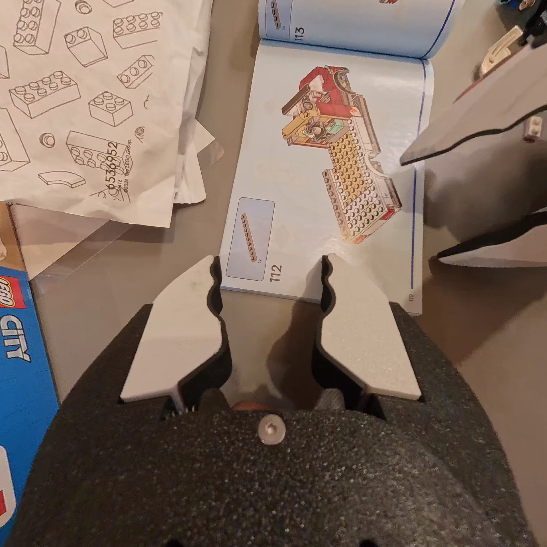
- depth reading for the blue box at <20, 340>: 123 mm
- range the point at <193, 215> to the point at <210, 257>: 51 mm
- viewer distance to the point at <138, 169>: 128 mm
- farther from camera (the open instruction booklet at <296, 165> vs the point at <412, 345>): The open instruction booklet at <296, 165>
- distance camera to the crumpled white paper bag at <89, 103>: 120 mm
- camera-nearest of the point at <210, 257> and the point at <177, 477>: The point at <177, 477>
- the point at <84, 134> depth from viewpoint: 120 mm
